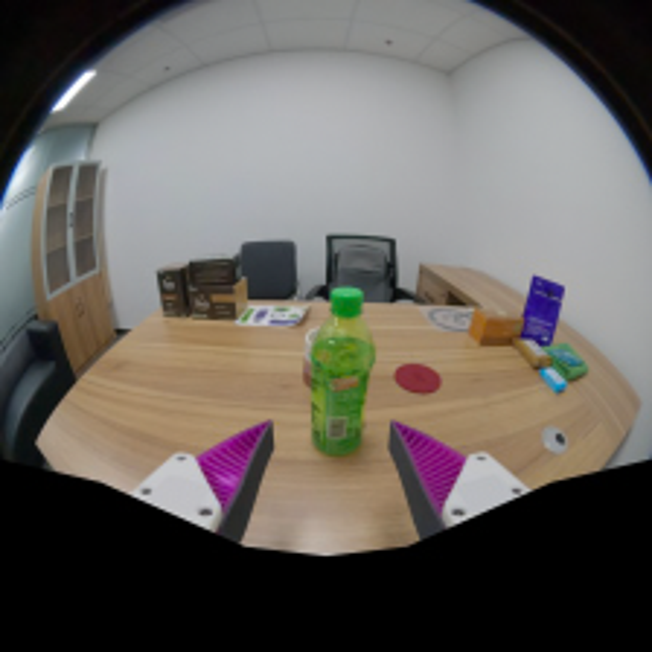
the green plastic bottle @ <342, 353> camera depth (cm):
22.7
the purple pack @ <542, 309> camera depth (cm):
50.8
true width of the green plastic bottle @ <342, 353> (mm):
53
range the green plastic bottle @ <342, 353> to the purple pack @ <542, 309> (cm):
65.1
